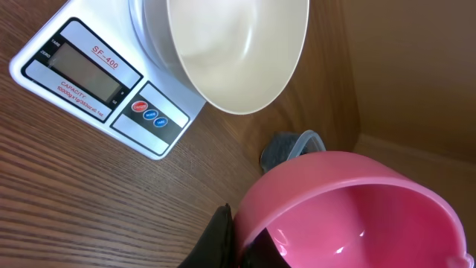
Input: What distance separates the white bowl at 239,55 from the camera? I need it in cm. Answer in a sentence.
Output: In this image, the depth of the white bowl at 239,55 is roughly 27.2 cm.
